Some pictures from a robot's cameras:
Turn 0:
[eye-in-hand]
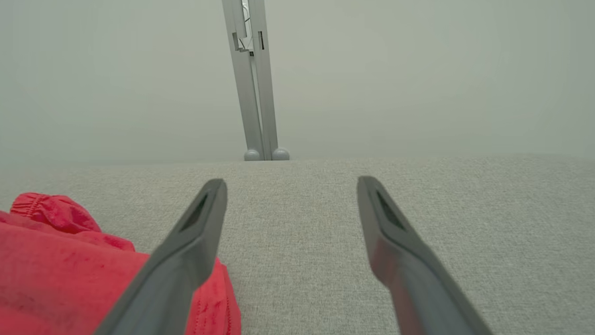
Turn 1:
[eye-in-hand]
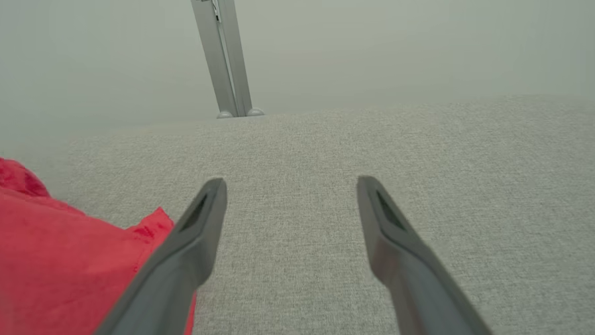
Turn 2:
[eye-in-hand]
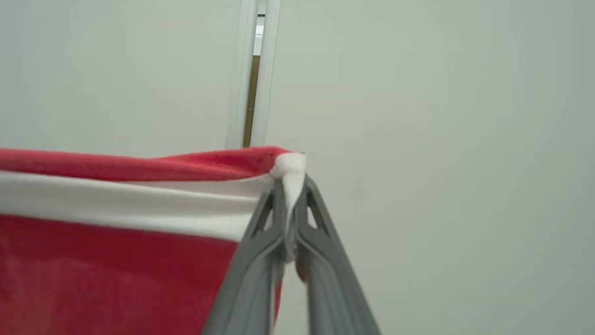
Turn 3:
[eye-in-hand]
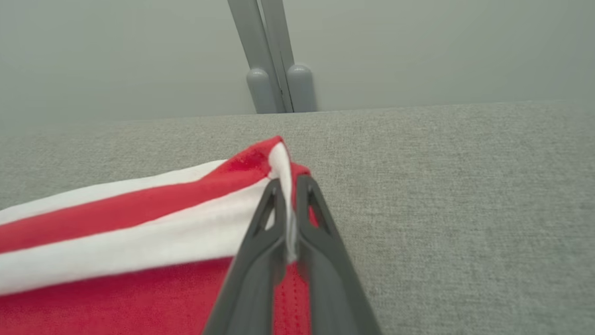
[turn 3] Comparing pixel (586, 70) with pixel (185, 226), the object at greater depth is pixel (586, 70).
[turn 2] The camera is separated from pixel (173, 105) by 75 cm.
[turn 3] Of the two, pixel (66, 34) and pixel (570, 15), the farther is pixel (66, 34).
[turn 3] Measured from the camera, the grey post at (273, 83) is 53 cm away.
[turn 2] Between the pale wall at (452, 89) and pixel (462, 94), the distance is 2 cm.
